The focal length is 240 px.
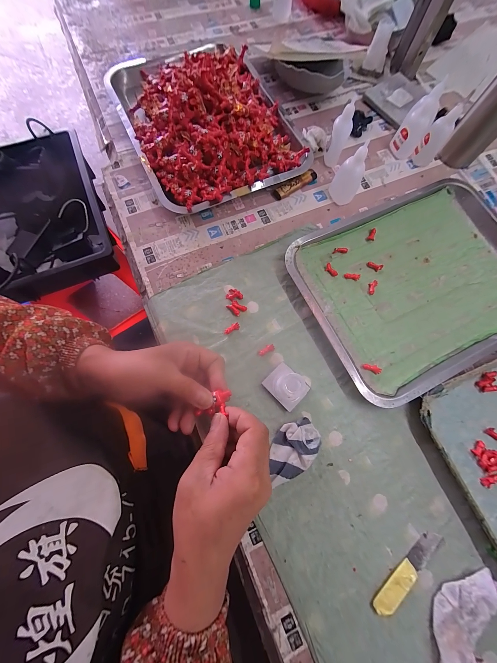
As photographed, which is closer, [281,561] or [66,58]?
[281,561]

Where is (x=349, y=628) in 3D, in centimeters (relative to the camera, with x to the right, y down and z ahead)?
(10.4, 30.6, 24.5)

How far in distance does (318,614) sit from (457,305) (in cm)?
42.2

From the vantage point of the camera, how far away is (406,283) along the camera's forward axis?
0.36 meters

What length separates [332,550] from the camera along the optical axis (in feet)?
0.87

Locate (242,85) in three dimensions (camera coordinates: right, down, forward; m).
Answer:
(-0.010, -0.429, 0.412)

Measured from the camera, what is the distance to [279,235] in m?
0.37

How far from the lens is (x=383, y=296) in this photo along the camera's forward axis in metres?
0.35

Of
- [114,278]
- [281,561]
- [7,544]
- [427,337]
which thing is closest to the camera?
[7,544]

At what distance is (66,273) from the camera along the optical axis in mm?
604

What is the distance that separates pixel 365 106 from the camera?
0.45 metres

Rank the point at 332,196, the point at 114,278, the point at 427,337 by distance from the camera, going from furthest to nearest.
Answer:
the point at 114,278 > the point at 332,196 > the point at 427,337

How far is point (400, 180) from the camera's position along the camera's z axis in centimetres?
41.2

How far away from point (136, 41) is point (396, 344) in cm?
77.6

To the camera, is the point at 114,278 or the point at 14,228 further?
the point at 114,278

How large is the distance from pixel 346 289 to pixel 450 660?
16.15 inches

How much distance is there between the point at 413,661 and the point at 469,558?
116mm

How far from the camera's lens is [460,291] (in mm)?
357

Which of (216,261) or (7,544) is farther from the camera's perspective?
(216,261)

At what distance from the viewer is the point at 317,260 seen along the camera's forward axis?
361 millimetres

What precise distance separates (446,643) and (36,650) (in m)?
0.37

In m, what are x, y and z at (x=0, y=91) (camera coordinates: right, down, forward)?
(-1.578, -1.529, 1.508)

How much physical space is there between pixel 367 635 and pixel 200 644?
0.19 meters
